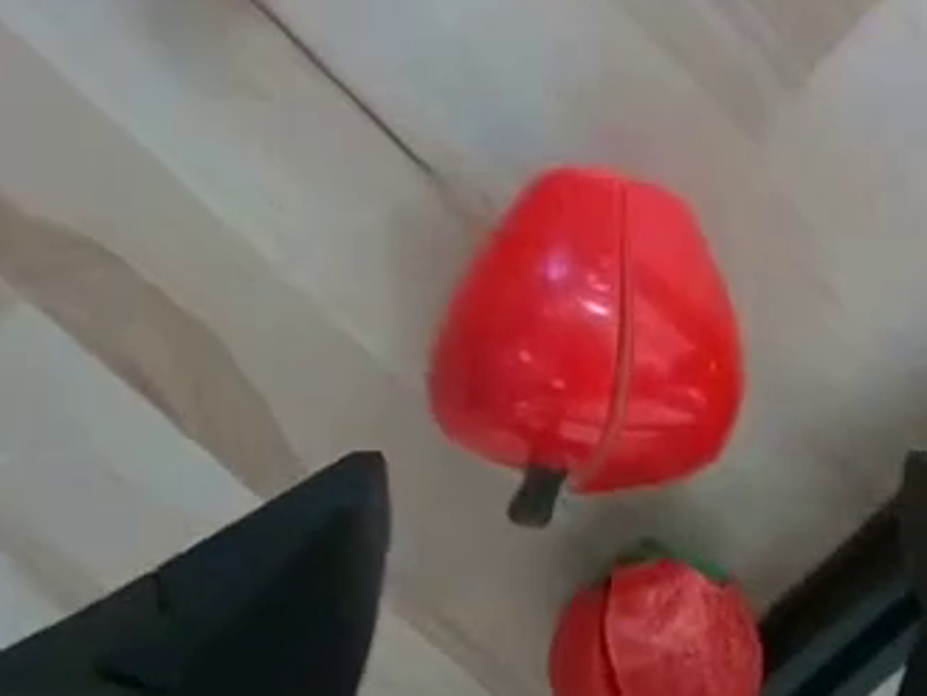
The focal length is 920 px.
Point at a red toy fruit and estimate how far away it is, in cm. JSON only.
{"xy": [584, 381], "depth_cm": 15.6}
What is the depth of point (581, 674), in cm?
18.2
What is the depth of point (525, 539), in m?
0.214
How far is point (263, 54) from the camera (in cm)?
19.0
